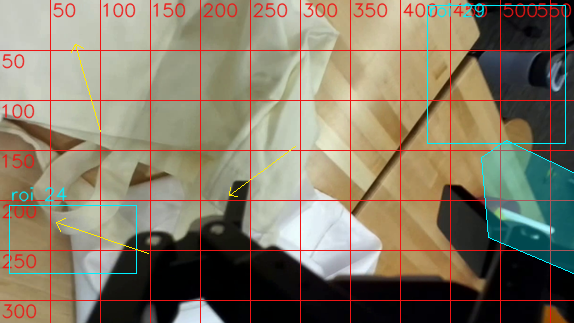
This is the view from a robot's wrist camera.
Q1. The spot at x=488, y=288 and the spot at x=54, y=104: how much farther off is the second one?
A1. 156 millimetres.

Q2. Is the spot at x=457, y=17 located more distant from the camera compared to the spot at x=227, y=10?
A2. Yes.

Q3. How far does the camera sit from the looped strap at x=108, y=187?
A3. 295 millimetres.

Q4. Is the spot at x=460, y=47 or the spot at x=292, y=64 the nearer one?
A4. The spot at x=292, y=64.

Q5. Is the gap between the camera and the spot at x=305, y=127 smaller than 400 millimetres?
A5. Yes.

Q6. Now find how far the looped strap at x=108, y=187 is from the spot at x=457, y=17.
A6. 457 millimetres.

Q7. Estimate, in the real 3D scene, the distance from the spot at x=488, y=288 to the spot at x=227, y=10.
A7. 263 millimetres.

